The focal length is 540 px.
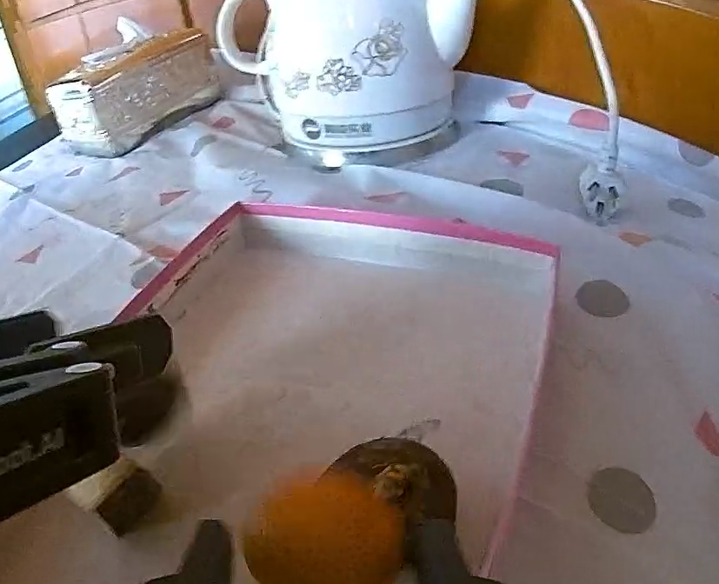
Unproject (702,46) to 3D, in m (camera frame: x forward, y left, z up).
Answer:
(0.331, -0.271, 0.209)

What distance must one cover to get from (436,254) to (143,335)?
17.3cm

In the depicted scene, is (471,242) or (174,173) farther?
(174,173)

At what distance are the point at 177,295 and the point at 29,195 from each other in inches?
13.31

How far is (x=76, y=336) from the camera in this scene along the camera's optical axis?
119 millimetres

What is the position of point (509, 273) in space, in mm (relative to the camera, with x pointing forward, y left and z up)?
(265, -76, 11)

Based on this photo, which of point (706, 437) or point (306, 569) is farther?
point (706, 437)

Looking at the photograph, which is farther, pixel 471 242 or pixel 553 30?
pixel 553 30

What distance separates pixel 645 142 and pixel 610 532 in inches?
12.80

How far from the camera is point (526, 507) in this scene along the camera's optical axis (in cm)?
17.7

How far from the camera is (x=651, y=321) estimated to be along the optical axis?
0.814 feet

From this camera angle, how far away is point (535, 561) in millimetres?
160

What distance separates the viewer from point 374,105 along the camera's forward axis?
38.0 centimetres

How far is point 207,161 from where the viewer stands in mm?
437

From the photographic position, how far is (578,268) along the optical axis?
0.282 meters

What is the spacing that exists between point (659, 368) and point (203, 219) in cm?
30.1

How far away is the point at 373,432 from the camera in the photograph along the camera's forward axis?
207mm

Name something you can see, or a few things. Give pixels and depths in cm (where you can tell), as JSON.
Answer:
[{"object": "pink-rimmed tray", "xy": [542, 340]}, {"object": "orange", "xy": [324, 545], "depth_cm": 9.9}]
